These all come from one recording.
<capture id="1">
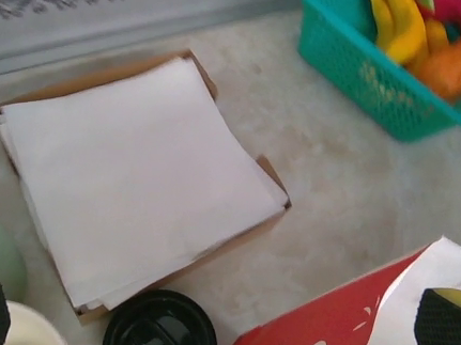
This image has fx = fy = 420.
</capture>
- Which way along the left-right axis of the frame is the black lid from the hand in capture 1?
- left
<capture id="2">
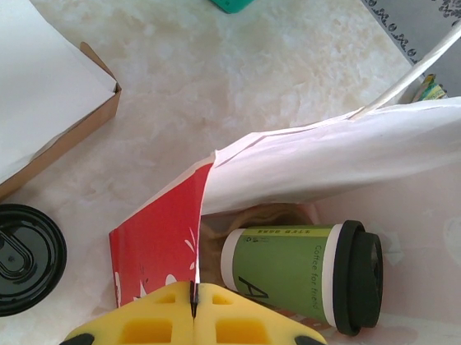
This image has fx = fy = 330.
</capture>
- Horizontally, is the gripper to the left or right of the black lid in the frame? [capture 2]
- right
